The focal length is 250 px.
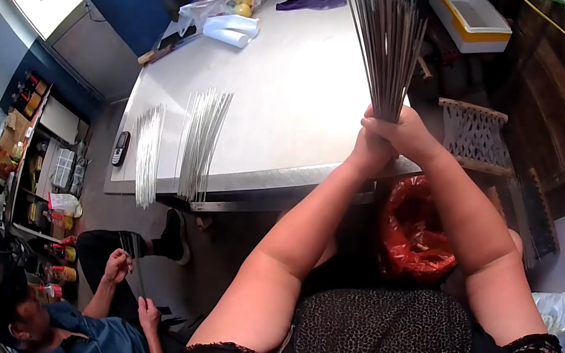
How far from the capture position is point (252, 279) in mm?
295

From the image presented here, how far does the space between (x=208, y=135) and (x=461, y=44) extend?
87.8 centimetres

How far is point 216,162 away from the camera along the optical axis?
1.797ft

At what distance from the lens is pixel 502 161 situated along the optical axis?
56.9 centimetres

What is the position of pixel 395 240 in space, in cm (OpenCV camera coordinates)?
(29.0, 17.8, 59.9)

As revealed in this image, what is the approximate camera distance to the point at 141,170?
2.003 feet

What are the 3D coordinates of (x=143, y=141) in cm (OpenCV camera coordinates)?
(-40.8, -8.7, 64.9)

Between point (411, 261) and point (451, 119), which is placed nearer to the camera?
point (411, 261)

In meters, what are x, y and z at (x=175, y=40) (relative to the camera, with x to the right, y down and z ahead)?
(-0.432, -0.505, 0.804)

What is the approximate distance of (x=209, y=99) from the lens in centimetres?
62.0

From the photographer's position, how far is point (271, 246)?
34.1 centimetres

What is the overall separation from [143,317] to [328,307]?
0.588 metres

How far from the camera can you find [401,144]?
331mm

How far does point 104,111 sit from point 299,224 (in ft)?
7.258

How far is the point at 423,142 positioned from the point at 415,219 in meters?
0.609

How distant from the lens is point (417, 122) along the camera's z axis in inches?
12.54

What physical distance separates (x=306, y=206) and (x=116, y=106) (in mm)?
1905

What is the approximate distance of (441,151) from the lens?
1.008 ft

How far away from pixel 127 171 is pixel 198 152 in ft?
0.861
